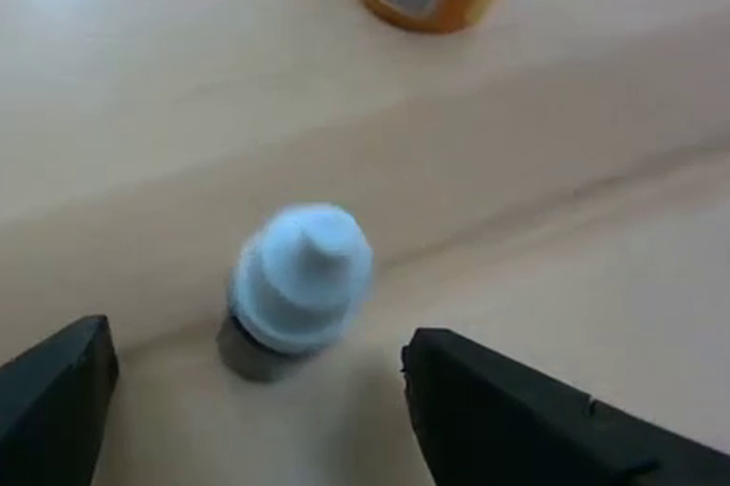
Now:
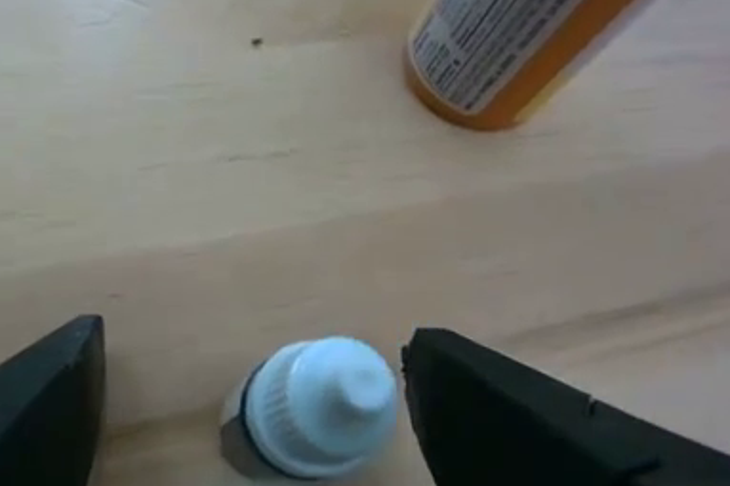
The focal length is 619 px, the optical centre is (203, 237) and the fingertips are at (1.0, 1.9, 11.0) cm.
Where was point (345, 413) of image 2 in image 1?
[319, 260]
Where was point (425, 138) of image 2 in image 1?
[382, 47]
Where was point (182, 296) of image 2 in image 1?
[167, 223]
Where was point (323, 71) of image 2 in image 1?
out of view
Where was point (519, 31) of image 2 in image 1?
out of view
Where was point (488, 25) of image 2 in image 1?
out of view
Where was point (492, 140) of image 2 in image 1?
[448, 40]
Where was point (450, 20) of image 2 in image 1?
out of view
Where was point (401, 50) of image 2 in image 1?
out of view
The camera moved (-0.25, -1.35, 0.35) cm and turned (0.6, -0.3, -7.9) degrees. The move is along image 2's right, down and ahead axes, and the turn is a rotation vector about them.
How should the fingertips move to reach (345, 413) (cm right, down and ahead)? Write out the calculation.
Match in image 1: (319, 260)
Lens distortion: small
With the camera's turn undone = (319, 260) rotated by (-0.6, 0.3, 7.9) degrees = (318, 282)
Parallax in y = 282 − 413 = -131 px
Pixels from centre = 282 − 237 = 45 px
Depth = (focal length × move down − pixels from centre × move ahead) ÷ parallax = (619 × (-1.35) − 45 × 0.35) ÷ (-131) = (-835.65 − 15.75) ÷ (-131) = -851.4 ÷ (-131) = 6.5 cm
Right of the camera = (x − centre x) × depth ÷ focal length = (345 − 203) × 6.5 ÷ 619 = 1.5 cm
Down from the camera = (y − centre y) × depth ÷ focal length = (413 − 237) × 6.5 ÷ 619 = 1.8 cm
From the fingertips = (right, down, depth) − fingertips = (1.5, 1.8, 6.5) − (1.0, 1.9, 11.0) = (0.5, -0.1, -4.5) cm
Would the fingertips close on that exact spot? maybe
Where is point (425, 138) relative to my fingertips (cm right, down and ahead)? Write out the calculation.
Match in image 1: (382, 47)
Lens distortion: small
With the camera's turn undone = (382, 47) rotated by (-0.6, 0.3, 7.9) degrees = (409, 80)
Parallax in y = 80 − 138 = -58 px
Pixels from centre = 80 − 237 = -157 px
Depth = (focal length × move down − pixels from centre × move ahead) ÷ parallax = (619 × (-1.35) − (-157) × 0.35) ÷ (-58) = (-835.65 − (-54.95)) ÷ (-58) = -780.7 ÷ (-58) = 13.5 cm
Right of the camera = (x − centre x) × depth ÷ focal length = (425 − 203) × 13.5 ÷ 619 = 4.8 cm
Down from the camera = (y − centre y) × depth ÷ focal length = (138 − 237) × 13.5 ÷ 619 = -2.2 cm
From the fingertips = (right, down, depth) − fingertips = (4.8, -2.2, 13.5) − (1.0, 1.9, 11.0) = (3.8, -4.1, 2.5) cm
Would the fingertips close on that exact spot? no
